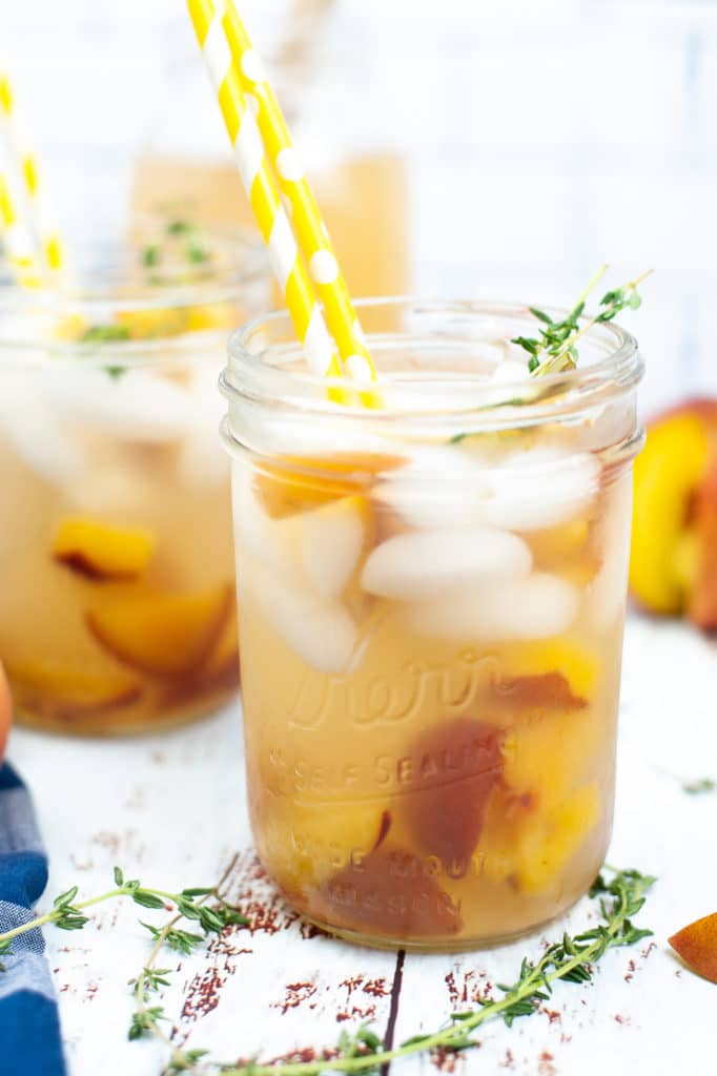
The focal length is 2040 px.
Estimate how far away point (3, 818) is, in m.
0.474
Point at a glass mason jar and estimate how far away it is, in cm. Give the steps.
Position in the image: (432, 622)
Opposite edges: (427, 945), (437, 305)
Apparent span = √((437 - 427)² + (945 - 305)²) = 640 px
True span ≈ 13.0 cm
Depth = focal length · true span / apparent span = 2040 · 13.0 / 640 = 41.4 cm
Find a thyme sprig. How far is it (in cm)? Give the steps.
Position in the image: (571, 327)
Opposite edges: (528, 361), (651, 269)
Apparent span = √((651 - 528)² + (361 - 269)²) = 154 px
True span ≈ 3.2 cm
Depth = focal length · true span / apparent span = 2040 · 3.2 / 154 = 42.4 cm
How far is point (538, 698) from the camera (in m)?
0.413
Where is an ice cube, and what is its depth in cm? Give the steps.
Position in the image: (498, 611)
Opposite edges: (408, 621), (578, 601)
Apparent span = √((578 - 408)² + (621 - 601)²) = 171 px
True span ≈ 3.4 cm
Depth = focal length · true span / apparent span = 2040 · 3.4 / 171 = 40.6 cm
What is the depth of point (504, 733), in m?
0.412
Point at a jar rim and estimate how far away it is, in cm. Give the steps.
Position in the image: (421, 396)
Opposite edges: (227, 367), (640, 373)
Apparent span = √((640 - 227)² + (373 - 367)²) = 413 px
True span ≈ 8.4 cm
Depth = focal length · true span / apparent span = 2040 · 8.4 / 413 = 41.5 cm
